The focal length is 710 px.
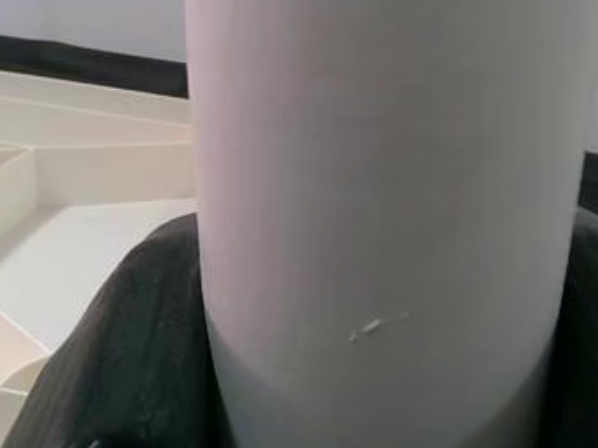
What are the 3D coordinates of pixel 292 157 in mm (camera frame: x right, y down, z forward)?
(-1, -6, 57)

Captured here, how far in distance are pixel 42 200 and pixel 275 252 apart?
0.341 m

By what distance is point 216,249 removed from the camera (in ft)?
0.212

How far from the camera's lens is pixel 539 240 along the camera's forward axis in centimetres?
6.1

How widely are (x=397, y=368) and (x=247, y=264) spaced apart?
1.6 centimetres

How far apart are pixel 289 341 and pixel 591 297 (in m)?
0.029

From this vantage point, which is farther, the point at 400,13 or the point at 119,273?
the point at 119,273

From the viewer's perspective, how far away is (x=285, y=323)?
0.062 metres

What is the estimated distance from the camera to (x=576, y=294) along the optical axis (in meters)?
0.068

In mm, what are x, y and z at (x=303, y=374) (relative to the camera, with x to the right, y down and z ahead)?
(0, 13, 63)

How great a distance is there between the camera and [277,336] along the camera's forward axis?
2.47 inches

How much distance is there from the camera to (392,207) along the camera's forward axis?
5.6 centimetres

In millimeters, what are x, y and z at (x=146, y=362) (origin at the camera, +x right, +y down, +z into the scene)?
(-13, 12, 62)

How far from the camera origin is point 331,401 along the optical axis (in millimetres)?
64

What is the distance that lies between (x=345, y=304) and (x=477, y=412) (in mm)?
17

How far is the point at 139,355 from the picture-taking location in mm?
63

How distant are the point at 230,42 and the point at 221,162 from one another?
1.0cm

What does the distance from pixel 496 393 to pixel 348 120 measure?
29 mm

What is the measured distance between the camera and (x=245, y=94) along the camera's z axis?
5.7cm
